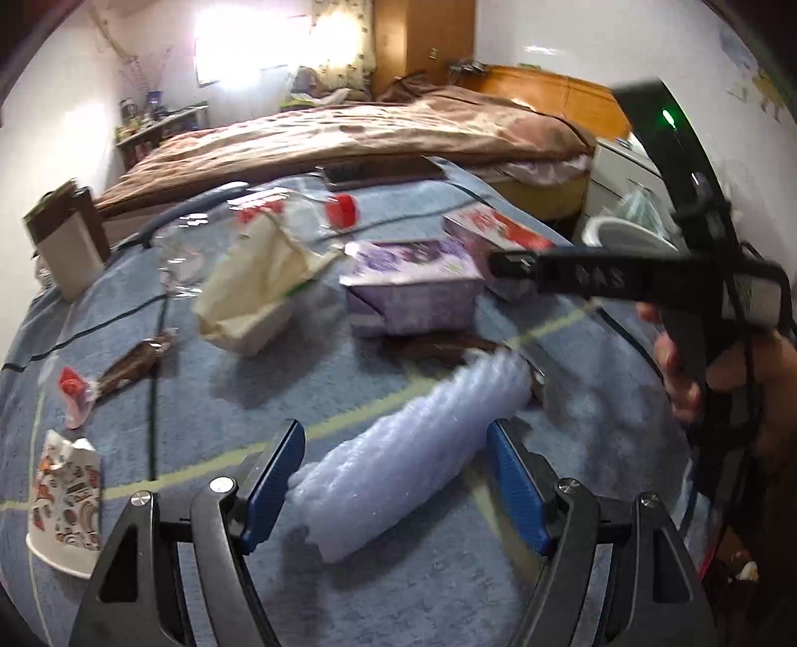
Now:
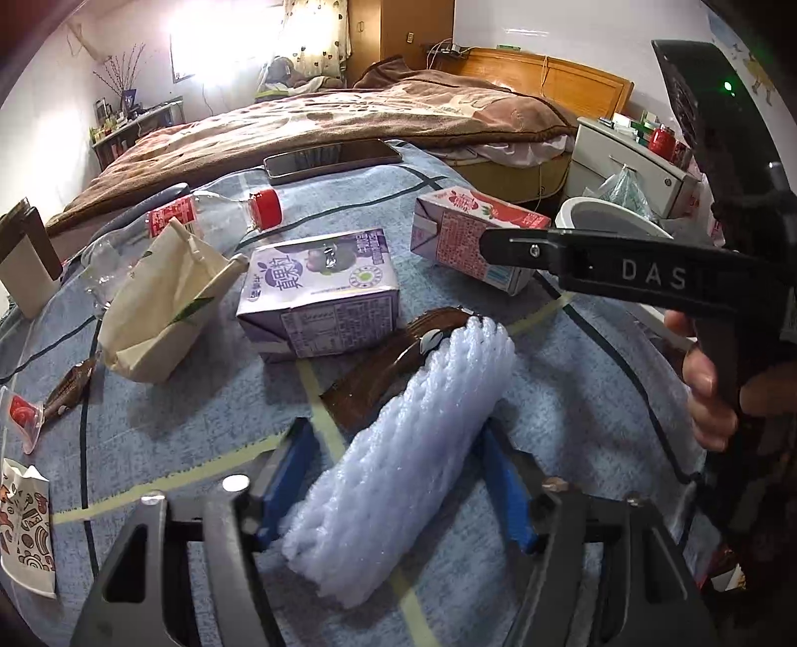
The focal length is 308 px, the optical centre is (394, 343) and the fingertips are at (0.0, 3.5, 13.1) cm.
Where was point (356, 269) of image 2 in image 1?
[445, 263]
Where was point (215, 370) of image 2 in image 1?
[310, 347]
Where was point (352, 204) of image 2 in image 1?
[415, 215]
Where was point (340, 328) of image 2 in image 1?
[431, 308]
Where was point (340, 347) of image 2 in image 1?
[426, 326]
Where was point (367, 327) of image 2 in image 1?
[452, 310]
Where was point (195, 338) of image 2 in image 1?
[286, 318]
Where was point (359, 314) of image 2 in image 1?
[448, 297]
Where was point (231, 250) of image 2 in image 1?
[307, 245]
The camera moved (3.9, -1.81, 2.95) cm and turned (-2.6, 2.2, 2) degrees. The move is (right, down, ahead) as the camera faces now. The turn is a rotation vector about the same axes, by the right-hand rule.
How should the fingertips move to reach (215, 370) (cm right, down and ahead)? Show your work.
Match in image 1: (310, 347)
Lens distortion: too large to triangulate
Estimated depth ~ 14.0 cm
Right of the camera ~ -9.3 cm
Down from the camera ~ 1.4 cm
From the fingertips = (right, down, depth) - fingertips = (-9.3, 1.4, 14.0) - (0.0, 3.5, 13.1) = (-9.3, -2.1, 0.9) cm
Between the fingers? no
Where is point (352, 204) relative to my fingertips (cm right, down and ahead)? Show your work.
Match in image 1: (415, 215)
Lens distortion: too large to triangulate
Estimated depth ~ 23.9 cm
Right of the camera ~ -3.5 cm
Down from the camera ~ -11.7 cm
From the fingertips = (right, down, depth) - fingertips = (-3.5, -11.7, 23.9) - (0.0, 3.5, 13.1) = (-3.5, -15.2, 10.8) cm
Between the fingers? no
